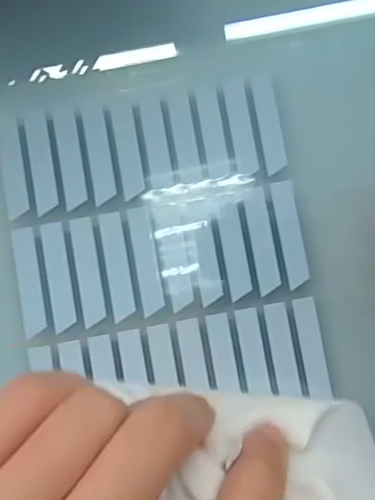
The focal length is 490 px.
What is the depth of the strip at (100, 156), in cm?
19.8
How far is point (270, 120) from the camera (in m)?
0.20
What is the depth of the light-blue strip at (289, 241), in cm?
19.6
